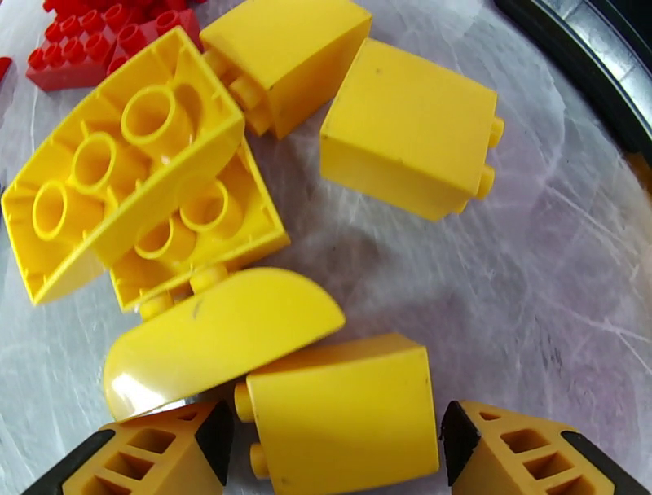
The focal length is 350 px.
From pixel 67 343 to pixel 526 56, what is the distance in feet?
0.725

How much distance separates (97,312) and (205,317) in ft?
0.207

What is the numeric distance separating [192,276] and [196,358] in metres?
0.018

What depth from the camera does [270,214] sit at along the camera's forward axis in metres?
0.078

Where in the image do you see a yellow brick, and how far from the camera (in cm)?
(342, 419), 6.5 cm

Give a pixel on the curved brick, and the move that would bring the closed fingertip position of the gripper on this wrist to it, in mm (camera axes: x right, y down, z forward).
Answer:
[219, 333], offset (-26, -32, -24)

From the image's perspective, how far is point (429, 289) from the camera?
0.329ft

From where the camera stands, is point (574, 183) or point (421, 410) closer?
point (421, 410)

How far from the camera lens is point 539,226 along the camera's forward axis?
0.341 feet

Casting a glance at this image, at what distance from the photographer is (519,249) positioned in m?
0.103

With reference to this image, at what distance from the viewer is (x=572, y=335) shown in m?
0.100

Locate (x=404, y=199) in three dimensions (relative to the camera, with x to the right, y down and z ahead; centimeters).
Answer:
(2.0, -1.4, 9.4)

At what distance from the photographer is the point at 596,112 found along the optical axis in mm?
112

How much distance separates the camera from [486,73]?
0.111 metres

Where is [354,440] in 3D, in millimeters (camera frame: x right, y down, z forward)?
(4, 40, 64)

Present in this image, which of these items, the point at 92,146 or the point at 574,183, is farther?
the point at 574,183

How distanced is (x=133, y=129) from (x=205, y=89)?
0.059 ft

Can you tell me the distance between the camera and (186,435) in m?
0.065
